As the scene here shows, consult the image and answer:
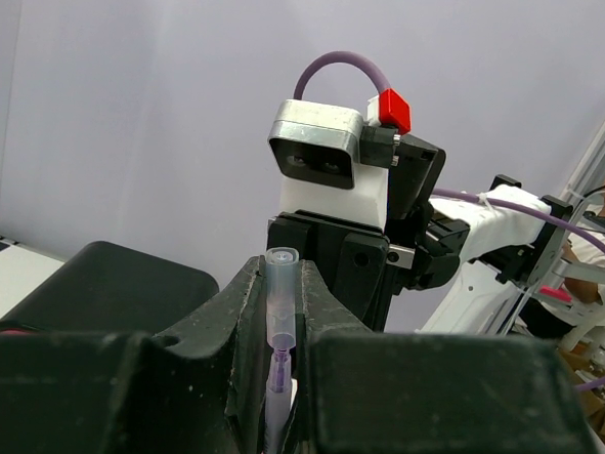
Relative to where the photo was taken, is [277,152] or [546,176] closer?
[277,152]

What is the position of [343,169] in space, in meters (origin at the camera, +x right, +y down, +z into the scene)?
(0.019, -0.027, 0.192)

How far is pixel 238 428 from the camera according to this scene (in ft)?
0.256

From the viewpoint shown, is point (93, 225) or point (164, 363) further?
point (93, 225)

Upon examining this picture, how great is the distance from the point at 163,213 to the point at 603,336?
2610mm

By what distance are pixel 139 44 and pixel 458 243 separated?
24.82 inches

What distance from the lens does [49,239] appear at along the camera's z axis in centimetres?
82.1

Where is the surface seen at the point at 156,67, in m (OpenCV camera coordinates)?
(-0.258, -0.281, 0.697)

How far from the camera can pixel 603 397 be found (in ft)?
7.332

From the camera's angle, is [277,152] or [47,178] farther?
[47,178]

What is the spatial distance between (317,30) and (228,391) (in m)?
0.693

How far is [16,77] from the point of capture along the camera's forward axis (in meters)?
0.714

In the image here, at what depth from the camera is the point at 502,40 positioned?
654 mm

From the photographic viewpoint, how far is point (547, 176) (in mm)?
731

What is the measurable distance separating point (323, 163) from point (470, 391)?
16.7 centimetres

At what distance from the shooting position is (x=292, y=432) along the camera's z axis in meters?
0.170

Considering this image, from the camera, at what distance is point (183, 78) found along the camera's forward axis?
2.302 feet

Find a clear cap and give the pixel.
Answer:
(281,291)
